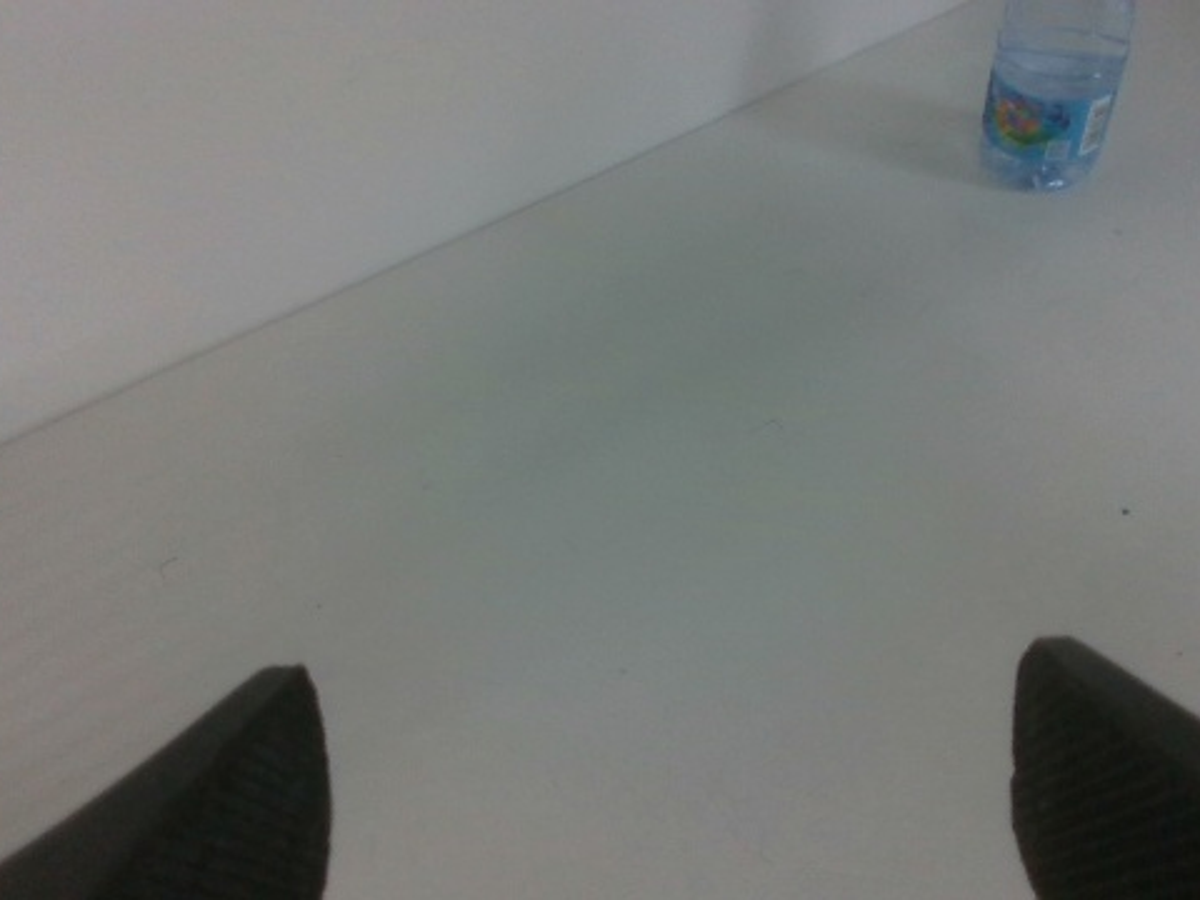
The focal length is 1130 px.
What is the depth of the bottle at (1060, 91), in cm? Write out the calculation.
Physical span ~ 6.5 cm
Opposite edges: (987, 77), (1115, 103)
Span in pixels = sqrt((1115 - 987)**2 + (103 - 77)**2) = 131 px
Distance = focal length * physical span / span in pixels = 1130 * 6.5 / 131 = 56.1 cm
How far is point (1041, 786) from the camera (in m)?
0.113
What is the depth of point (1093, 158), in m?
0.611
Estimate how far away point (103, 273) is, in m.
0.530
